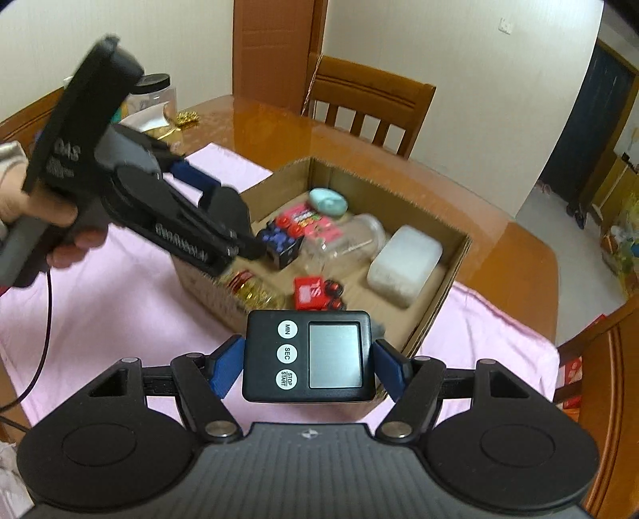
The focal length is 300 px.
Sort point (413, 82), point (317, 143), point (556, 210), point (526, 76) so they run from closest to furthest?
point (317, 143) < point (413, 82) < point (526, 76) < point (556, 210)

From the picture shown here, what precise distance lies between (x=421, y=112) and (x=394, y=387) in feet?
2.646

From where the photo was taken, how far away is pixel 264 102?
175.7cm

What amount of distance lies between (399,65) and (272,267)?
6.433ft

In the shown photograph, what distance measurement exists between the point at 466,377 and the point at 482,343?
0.946ft

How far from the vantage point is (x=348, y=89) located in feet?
2.450

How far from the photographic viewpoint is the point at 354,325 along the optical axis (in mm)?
141

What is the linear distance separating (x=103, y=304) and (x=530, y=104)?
210.7 centimetres

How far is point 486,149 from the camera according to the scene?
5.265ft

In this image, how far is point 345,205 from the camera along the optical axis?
40.2 cm

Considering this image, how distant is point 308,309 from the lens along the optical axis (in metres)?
0.284

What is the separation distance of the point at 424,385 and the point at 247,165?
498 mm

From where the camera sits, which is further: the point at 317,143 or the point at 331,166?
the point at 317,143

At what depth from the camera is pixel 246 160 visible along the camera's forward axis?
507mm

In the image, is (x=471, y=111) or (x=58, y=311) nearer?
(x=58, y=311)

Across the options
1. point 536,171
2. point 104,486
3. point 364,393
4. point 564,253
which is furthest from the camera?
point 564,253

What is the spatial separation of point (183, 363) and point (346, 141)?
24.18 inches

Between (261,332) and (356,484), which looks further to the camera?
(261,332)

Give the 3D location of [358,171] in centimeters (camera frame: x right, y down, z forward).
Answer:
(8.9, -19.1, 52.3)

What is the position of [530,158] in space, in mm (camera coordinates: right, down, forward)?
(1420, -748, 1423)

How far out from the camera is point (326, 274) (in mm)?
332

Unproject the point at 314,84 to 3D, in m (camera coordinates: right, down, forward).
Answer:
(0.012, -0.580, 0.775)

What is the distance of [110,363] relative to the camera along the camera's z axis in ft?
0.854
